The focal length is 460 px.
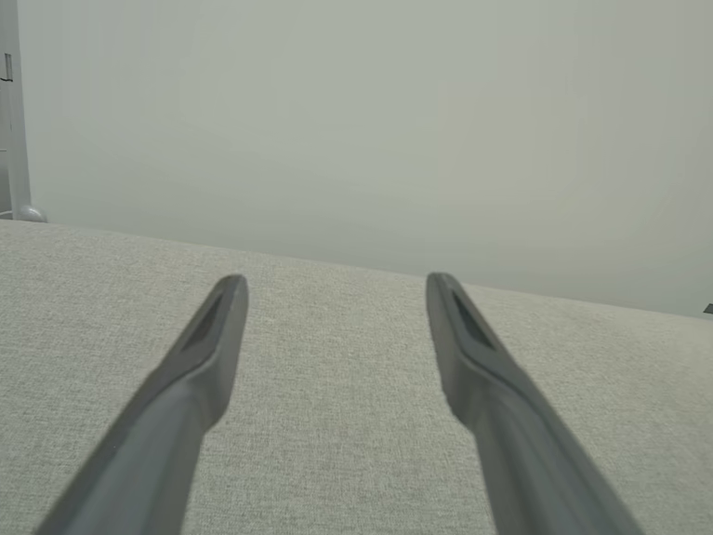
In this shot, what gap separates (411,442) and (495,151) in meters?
0.497

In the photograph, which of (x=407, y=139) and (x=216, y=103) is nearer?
(x=216, y=103)

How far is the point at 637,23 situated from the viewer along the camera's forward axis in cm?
58.5

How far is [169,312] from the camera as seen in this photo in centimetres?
32.1

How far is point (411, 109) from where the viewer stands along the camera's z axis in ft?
2.016

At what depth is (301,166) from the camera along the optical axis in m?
0.641

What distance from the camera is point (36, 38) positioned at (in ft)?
1.709

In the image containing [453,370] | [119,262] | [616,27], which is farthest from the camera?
[616,27]

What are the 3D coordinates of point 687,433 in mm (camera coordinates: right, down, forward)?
(247, 123, 352)

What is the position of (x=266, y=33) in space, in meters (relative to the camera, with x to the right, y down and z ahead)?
(-0.112, -0.293, 0.547)

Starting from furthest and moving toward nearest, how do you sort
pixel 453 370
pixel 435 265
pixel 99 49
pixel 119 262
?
pixel 435 265
pixel 99 49
pixel 119 262
pixel 453 370

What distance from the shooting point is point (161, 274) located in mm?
365

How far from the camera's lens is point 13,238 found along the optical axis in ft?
1.218

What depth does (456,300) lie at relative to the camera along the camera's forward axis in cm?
9.7

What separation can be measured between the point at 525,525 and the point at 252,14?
60.4cm

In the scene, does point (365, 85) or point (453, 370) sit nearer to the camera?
point (453, 370)

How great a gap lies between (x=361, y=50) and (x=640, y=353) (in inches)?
18.09

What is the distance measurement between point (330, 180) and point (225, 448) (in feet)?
1.559

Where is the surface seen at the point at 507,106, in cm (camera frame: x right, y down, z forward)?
(20.4, -21.9, 62.5)

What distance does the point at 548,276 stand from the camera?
2.555 feet

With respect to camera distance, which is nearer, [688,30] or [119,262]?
[119,262]

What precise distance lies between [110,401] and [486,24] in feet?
1.913

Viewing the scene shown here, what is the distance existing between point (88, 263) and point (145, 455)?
352mm
